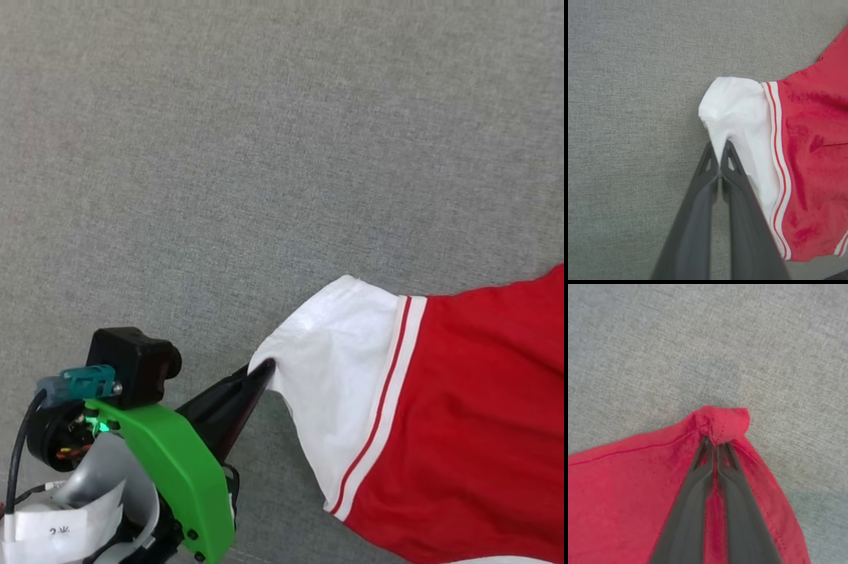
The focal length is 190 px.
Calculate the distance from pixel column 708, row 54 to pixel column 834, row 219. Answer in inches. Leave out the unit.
8
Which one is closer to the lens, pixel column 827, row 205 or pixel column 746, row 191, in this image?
pixel column 746, row 191
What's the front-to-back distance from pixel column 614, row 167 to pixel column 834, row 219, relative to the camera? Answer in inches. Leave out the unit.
2
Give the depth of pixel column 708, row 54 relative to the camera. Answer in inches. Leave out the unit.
7
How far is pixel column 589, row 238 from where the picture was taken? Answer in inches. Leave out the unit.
5
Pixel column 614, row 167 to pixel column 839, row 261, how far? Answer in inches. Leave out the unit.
10
